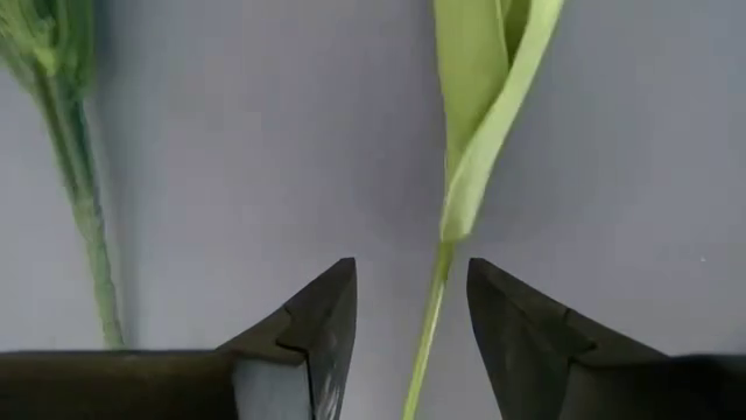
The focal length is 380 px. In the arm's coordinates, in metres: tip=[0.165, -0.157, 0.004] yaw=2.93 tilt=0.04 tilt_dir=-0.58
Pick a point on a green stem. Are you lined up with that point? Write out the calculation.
Green stem: pixel (434, 306)
Going straight down, the gripper lands at: (412, 254)
Error right in the picture ≈ 0.007 m
Error up in the picture ≈ -0.020 m
Picture right, in the arm's axes = (cos(yaw), sin(yaw)) = (cos(2.93), sin(2.93)) = (-0.978, 0.210)
Picture up, in the arm's axes = (-sin(yaw), cos(yaw)) = (-0.210, -0.978)
Move = error right × picture right + error up × picture up = 0.007 × (-0.978, 0.210) + (-0.020) × (-0.210, -0.978) = (-0.003, 0.021) m
Goal = tip + move = (0.165, -0.157) + (-0.003, 0.021) = (0.162, -0.136) m
Length of the move = √((-0.003)² + 0.021²) = 0.021 m
Lined up (within 0.02 m)? 0.021 ≥ 0.02, so no
